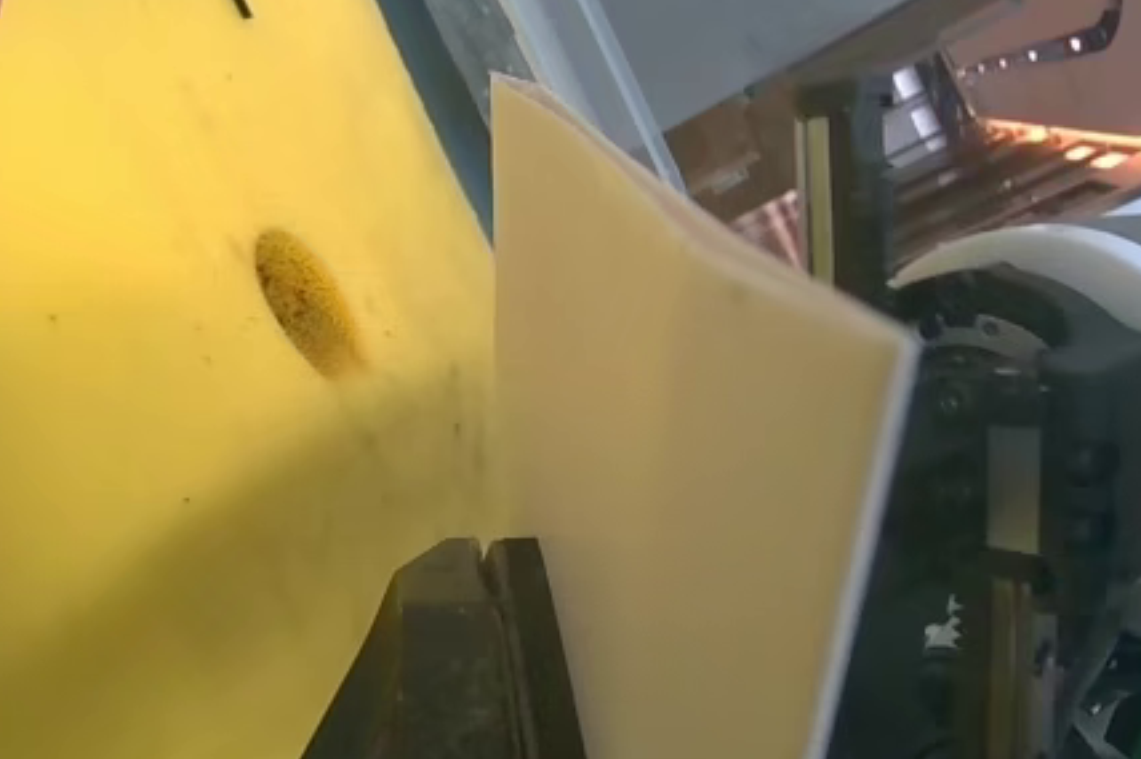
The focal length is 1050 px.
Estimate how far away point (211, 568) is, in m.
0.191
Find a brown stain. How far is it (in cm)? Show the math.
Pixel: (302, 294)
Opposite edges: (263, 232), (352, 374)
Size in pixels = sqrt((352 - 263)^2 + (374 - 232)^2) = 168 px
Real size: about 4.0 cm
Depth = focal length * real size / size in pixels = 1050 * 4.0 / 168 = 25.0 cm
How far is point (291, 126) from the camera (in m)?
0.278
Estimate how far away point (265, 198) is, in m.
0.254
